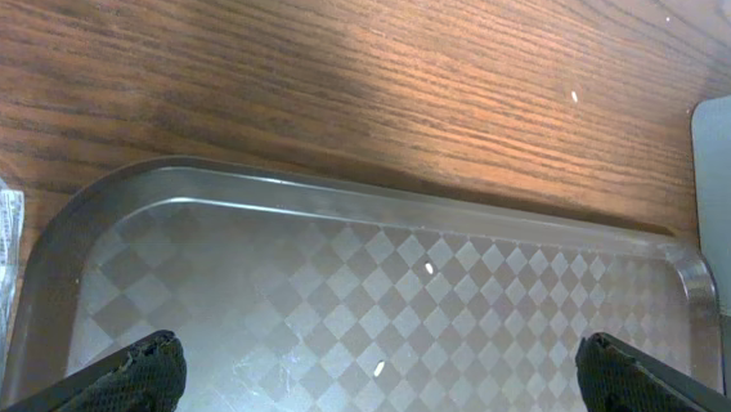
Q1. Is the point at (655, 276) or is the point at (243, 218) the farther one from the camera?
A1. point at (655, 276)

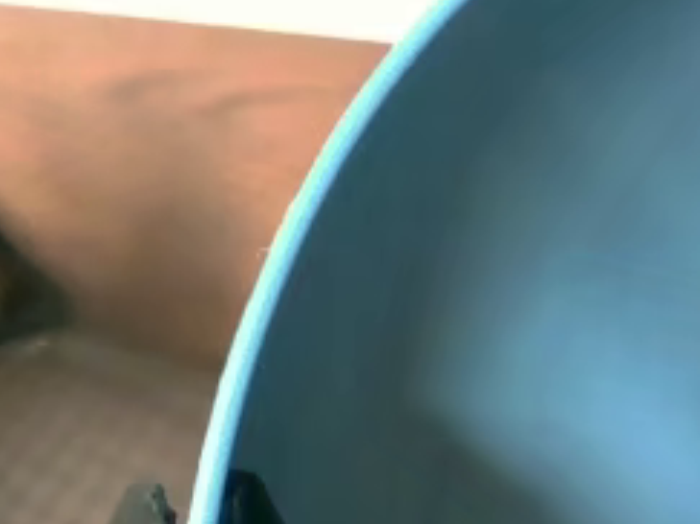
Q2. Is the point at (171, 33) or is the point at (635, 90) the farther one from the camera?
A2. point at (171, 33)

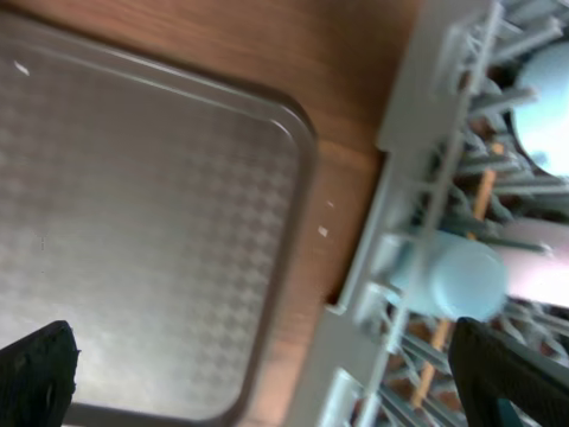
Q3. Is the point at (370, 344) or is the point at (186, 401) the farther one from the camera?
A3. point at (186, 401)

